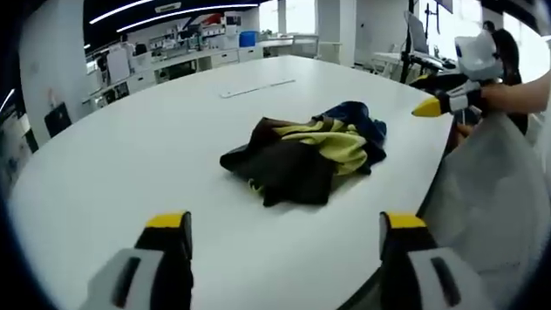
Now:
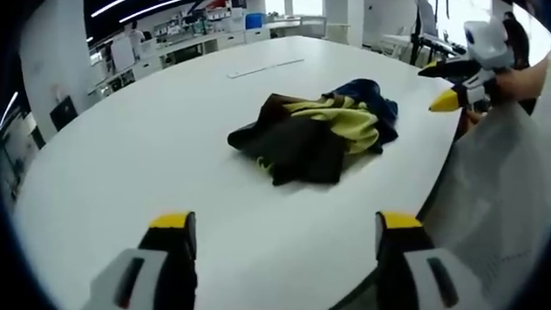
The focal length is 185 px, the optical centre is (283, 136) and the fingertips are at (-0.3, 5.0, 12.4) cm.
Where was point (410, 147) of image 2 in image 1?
[398, 165]
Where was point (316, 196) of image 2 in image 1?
[305, 217]
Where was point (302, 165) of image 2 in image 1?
[291, 187]
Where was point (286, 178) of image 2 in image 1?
[276, 199]
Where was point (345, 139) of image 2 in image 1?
[333, 161]
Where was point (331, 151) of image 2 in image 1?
[320, 173]
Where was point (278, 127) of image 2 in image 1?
[268, 151]
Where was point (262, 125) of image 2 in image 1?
[253, 148]
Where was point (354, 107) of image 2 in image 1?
[343, 130]
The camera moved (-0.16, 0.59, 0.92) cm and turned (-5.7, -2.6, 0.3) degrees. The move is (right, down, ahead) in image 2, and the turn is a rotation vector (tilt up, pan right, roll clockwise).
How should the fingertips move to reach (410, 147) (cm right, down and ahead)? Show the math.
In image 1: (398, 165)
Lens distortion: too large to triangulate
Depth ~ 25.6 cm
Right of the camera ~ 21.2 cm
Down from the camera ~ 1.7 cm
Offset = (right, down, depth) - fingertips = (21.2, 1.7, 25.6) - (-0.3, 5.0, 12.4) = (21.5, -3.3, 13.2) cm
Would the fingertips close on that exact spot? no
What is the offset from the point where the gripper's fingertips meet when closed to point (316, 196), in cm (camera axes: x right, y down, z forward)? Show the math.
In image 1: (305, 217)
Lens distortion: small
Corrected for the turn = (305, 217) rotated by (5.7, 2.6, -0.3) degrees = (313, 196)
Disparity in x = 313 - 316 = -3 px, too small to triangulate
Depth ~ 20.5 cm
Right of the camera ~ 3.8 cm
Down from the camera ~ 7.0 cm
Offset = (right, down, depth) - fingertips = (3.8, 7.0, 20.5) - (-0.3, 5.0, 12.4) = (4.1, 2.0, 8.1) cm
Would the fingertips close on that exact spot? no
